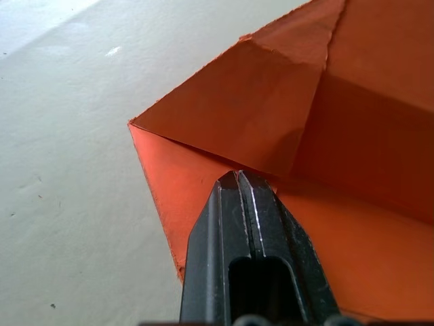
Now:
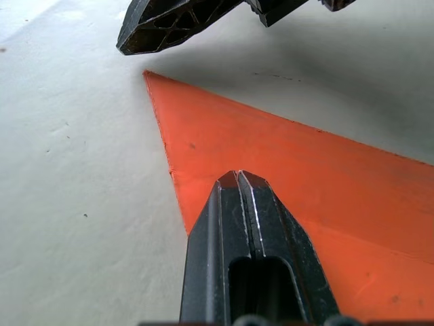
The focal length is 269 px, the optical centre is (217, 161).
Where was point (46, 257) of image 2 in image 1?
out of view
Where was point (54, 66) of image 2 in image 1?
[31, 107]
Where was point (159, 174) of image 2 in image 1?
[150, 248]
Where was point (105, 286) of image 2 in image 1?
out of view
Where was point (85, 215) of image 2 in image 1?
[53, 306]
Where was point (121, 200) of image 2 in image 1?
[100, 283]
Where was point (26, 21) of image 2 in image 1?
[4, 54]
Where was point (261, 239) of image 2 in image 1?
on the gripper
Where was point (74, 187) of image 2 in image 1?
[42, 264]
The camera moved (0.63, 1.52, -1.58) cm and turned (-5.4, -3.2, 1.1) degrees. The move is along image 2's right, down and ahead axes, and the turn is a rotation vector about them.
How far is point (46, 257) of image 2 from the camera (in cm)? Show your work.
Same point in image 1: out of view, so can't triangulate
Depth by eye ≈ 9.0 cm
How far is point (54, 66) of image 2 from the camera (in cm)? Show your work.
Same point in image 1: (31, 107)
Lens distortion: small
Without the rotation = (31, 107) rotated by (5.4, 3.2, -1.1) degrees = (47, 86)
Disparity in y = 86 − 66 = 20 px
Pixels from centre = 86 − 161 = -75 px
Depth = (focal length × move down − pixels from centre × move ahead) / disparity = (269 × 1.52 − (-75) × (-1.58)) / 20 = (408.88 − 118.5) / 20 = 290.38 / 20 = 14.5 cm
